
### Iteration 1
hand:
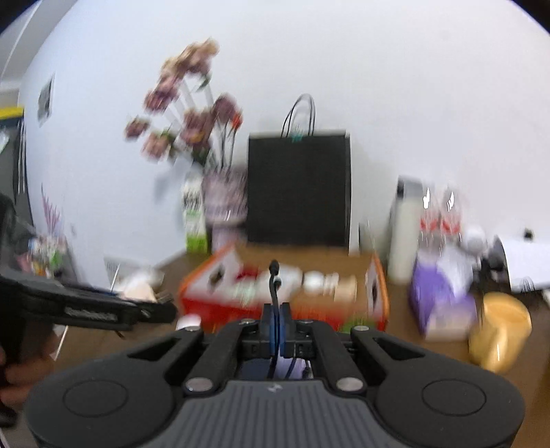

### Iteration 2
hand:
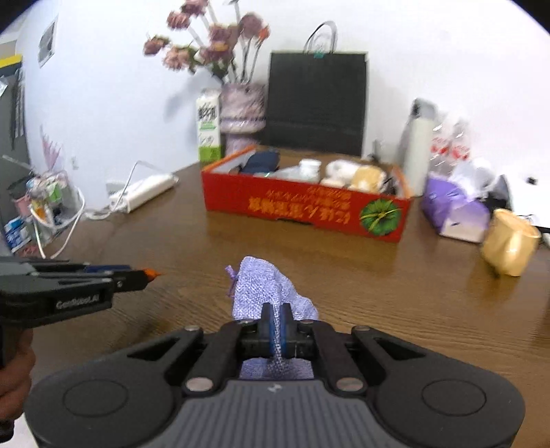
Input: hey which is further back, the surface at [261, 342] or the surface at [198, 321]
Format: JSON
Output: {"answer": "surface at [198, 321]"}
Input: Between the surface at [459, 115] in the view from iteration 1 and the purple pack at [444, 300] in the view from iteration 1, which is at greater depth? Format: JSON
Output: {"answer": "surface at [459, 115] in the view from iteration 1"}
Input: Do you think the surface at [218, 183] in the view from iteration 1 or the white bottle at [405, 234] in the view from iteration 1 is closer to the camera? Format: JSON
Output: {"answer": "white bottle at [405, 234] in the view from iteration 1"}
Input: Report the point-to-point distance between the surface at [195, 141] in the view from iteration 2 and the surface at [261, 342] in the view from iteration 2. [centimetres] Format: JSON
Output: {"answer_cm": 90.4}
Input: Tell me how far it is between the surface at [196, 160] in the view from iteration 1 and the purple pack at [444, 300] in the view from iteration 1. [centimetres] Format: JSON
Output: {"answer_cm": 65.6}
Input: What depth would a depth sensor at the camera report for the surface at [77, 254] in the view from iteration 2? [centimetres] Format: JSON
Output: {"answer_cm": 31.0}
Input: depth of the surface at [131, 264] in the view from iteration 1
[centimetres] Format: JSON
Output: {"answer_cm": 109.9}
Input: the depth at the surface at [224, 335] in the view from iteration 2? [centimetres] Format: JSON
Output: {"answer_cm": 8.5}
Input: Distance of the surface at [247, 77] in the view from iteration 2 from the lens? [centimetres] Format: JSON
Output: {"answer_cm": 56.4}
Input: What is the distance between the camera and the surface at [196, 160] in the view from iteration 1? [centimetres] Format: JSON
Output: {"answer_cm": 64.7}
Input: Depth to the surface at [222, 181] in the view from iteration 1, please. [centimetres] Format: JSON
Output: {"answer_cm": 63.8}
